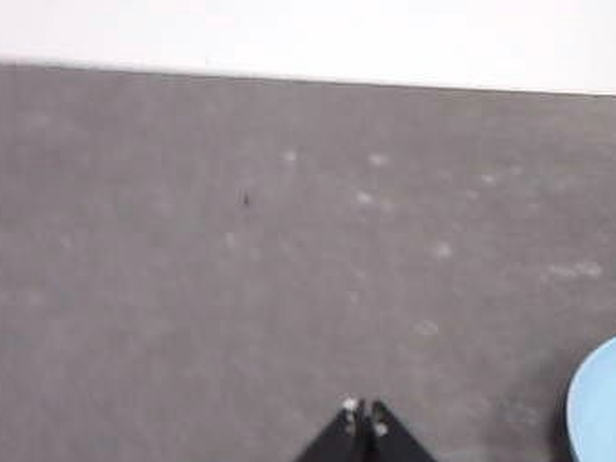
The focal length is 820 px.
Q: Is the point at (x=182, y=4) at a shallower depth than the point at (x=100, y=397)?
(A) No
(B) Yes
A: (A) No
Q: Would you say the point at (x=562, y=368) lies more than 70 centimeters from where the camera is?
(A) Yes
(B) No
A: (B) No
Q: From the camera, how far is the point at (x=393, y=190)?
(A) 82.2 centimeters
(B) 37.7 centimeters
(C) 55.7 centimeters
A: (C) 55.7 centimeters
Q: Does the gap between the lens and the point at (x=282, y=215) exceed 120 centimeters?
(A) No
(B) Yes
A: (A) No
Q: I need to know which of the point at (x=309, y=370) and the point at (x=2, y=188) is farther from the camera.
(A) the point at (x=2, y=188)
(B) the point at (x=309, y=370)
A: (A) the point at (x=2, y=188)
